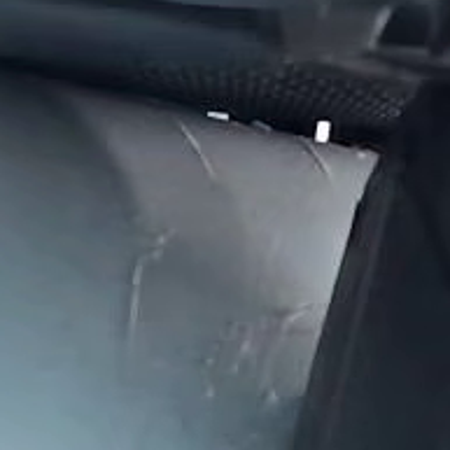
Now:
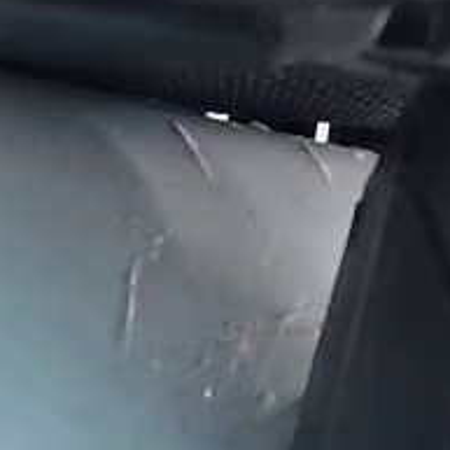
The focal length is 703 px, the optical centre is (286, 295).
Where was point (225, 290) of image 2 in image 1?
moved
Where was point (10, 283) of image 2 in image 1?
moved
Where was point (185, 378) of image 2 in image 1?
moved
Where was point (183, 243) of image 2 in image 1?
moved
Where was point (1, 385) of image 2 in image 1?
moved
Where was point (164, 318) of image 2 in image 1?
moved
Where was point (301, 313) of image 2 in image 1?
moved
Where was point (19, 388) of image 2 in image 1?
moved
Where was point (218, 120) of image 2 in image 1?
moved
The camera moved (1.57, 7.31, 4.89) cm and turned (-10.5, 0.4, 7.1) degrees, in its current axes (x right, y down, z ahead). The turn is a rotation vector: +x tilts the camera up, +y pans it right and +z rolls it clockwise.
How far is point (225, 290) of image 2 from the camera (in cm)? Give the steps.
Match in image 1: it moved, so can't triangulate
Depth by eye ≈ 7.5 cm
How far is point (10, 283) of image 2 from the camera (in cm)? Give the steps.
Match in image 1: it moved, so can't triangulate
Depth by eye ≈ 7.0 cm
